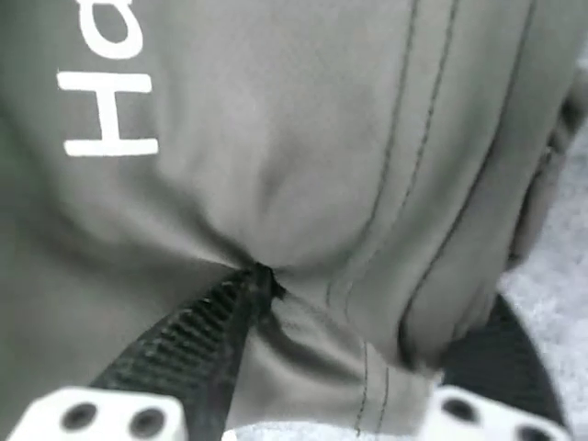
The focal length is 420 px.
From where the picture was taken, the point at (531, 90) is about 9 cm away.
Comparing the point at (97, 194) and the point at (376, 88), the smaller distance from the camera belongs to the point at (376, 88).
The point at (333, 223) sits 10 cm from the camera.
